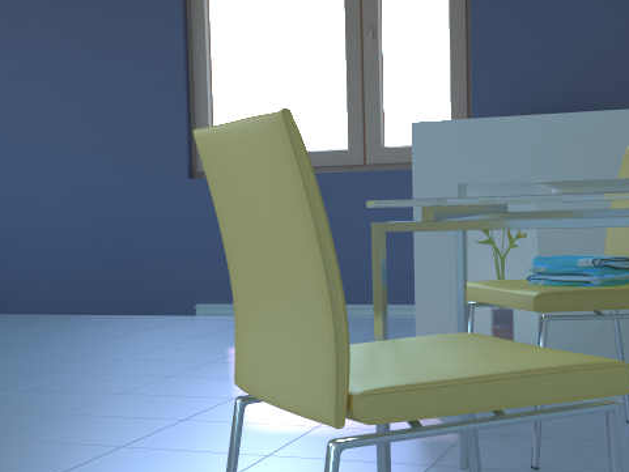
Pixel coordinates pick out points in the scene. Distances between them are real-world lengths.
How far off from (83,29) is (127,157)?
0.73m

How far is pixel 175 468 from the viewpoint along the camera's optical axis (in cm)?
257

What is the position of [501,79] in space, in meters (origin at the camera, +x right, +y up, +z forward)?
(0.85, 0.72, 5.45)

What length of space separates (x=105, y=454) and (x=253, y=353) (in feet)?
4.33

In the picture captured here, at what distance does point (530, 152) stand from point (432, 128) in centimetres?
28

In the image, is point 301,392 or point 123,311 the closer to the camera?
point 301,392

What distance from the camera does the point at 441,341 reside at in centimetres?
171

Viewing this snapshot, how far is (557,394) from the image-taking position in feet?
4.74

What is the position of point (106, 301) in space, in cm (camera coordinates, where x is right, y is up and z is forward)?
(-112, -35, 618)

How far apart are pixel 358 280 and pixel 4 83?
7.49 feet

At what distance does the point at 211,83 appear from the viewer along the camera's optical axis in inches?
237

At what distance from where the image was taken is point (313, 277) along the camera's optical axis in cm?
136

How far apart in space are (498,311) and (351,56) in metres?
2.69

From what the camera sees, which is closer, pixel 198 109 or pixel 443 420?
pixel 443 420

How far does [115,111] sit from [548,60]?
2230 millimetres

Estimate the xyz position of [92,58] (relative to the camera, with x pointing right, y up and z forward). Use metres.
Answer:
(-1.18, 0.94, 6.14)

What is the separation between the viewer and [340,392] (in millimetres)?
1345

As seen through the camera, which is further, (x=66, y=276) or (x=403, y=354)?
(x=66, y=276)

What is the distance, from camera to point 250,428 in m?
3.02

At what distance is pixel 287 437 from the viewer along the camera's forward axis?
289 cm

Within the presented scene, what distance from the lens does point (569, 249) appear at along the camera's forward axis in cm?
321

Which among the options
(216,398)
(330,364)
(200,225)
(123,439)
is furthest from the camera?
(200,225)

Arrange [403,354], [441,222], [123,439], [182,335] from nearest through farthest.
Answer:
1. [403,354]
2. [441,222]
3. [123,439]
4. [182,335]
